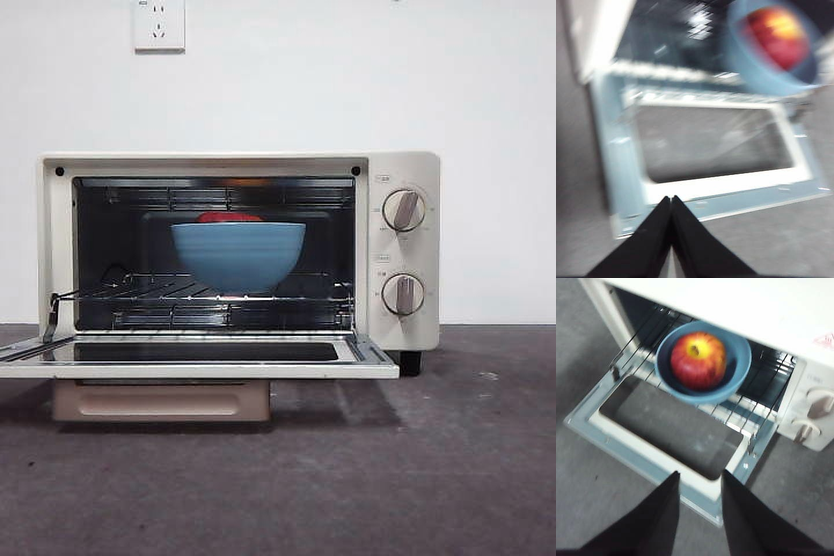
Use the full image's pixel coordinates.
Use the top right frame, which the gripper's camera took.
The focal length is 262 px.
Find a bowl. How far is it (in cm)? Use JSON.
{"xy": [739, 64], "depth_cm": 32.6}
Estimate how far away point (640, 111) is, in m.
0.33
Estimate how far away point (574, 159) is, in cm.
26.5
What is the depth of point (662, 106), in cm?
34.7
